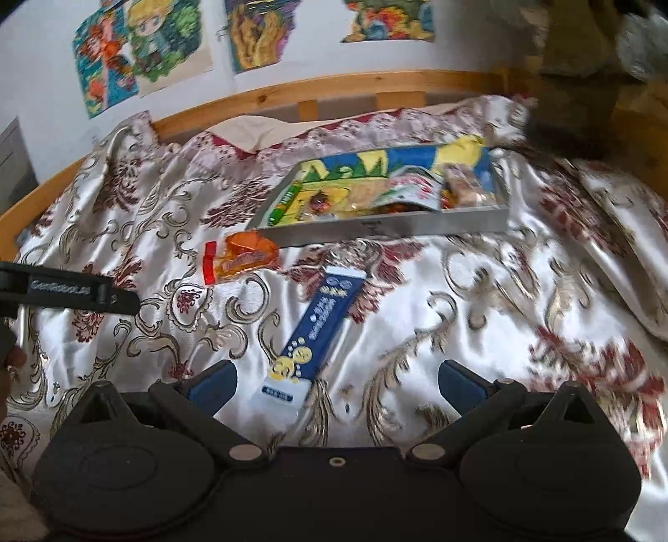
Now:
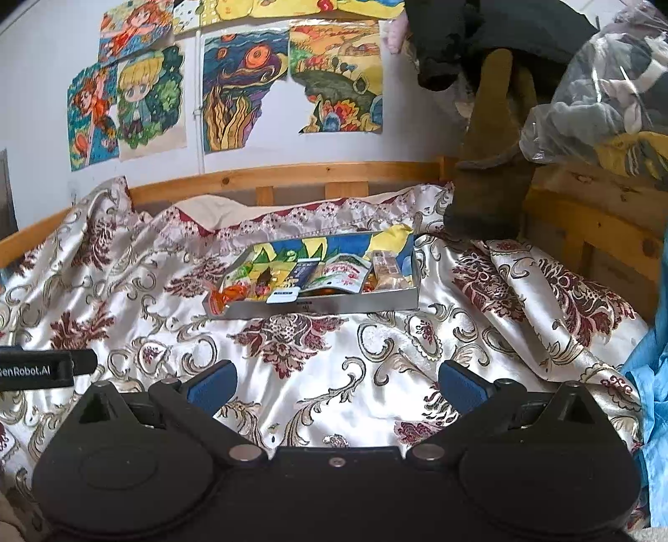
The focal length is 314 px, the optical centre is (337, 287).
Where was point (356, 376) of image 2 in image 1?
[447, 316]
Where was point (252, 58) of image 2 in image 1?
out of view
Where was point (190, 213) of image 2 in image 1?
[225, 136]
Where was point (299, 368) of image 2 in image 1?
[375, 308]
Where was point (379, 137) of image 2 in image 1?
[432, 45]
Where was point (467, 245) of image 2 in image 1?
[551, 164]
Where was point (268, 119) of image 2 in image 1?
[304, 31]
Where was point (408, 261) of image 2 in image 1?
[486, 176]
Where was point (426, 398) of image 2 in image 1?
[531, 348]
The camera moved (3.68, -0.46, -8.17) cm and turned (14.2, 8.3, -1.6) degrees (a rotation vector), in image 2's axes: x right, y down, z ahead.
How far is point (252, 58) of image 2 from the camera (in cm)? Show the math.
In image 1: out of view, so can't triangulate
Estimated depth ≈ 70.0 cm
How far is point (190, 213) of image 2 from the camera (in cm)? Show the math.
In image 1: (225, 136)
Lens distortion: too large to triangulate
Estimated depth ≈ 74.6 cm
